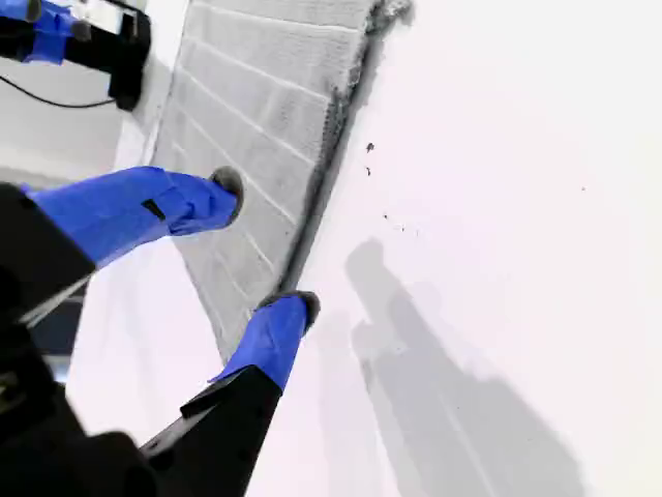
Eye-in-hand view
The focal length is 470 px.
- Where in the image do you see the towel, and how far from the camera (in cm)? (Use "n/a" if it's out of view.)
= (270, 115), 24.5 cm
- quick q: pixel (339, 69) under 8 cm from the cam? Return a boolean.
= false
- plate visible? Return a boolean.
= false
